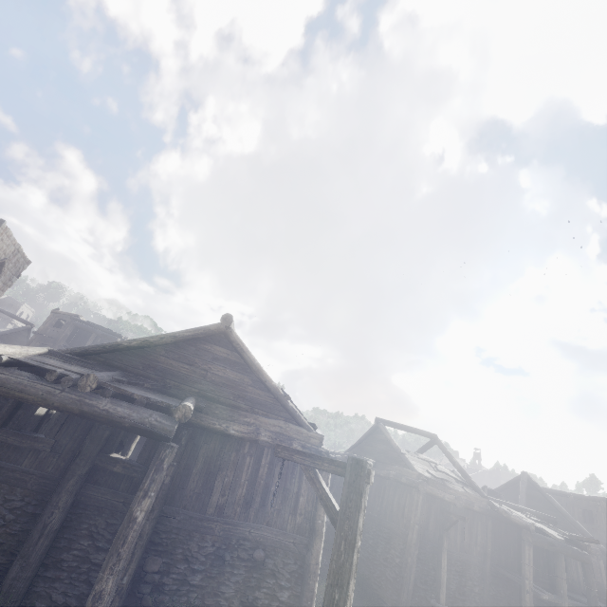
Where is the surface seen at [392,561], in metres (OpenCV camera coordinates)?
(4.55, 13.27, 15.58)

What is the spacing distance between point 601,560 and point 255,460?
83.4 feet

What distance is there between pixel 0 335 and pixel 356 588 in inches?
1458

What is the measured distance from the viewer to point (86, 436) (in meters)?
8.30

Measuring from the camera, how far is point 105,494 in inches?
315

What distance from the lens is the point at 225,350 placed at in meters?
10.4

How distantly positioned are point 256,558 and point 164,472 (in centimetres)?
401

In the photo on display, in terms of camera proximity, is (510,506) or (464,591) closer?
(464,591)

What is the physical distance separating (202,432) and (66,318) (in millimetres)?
30972

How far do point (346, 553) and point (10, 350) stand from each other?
28.1 feet

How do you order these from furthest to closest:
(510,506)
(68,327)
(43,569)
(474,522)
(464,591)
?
(68,327), (510,506), (474,522), (464,591), (43,569)

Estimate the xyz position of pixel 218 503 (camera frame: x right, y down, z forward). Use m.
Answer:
(-2.44, 5.75, 8.73)

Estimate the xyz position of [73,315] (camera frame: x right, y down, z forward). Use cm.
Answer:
(-2418, 125, 3191)

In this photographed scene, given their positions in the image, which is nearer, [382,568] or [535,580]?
[382,568]

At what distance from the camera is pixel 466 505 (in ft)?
55.8

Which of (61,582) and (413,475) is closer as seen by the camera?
(61,582)

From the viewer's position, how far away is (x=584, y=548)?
654 inches

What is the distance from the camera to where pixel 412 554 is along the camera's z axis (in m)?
14.8

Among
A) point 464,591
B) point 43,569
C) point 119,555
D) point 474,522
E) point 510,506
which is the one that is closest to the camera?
point 119,555

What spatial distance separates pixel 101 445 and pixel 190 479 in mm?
2578

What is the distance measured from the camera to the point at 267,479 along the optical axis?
9.32 m

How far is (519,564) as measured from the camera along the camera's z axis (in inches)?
671

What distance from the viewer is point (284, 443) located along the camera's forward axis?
32.1 feet
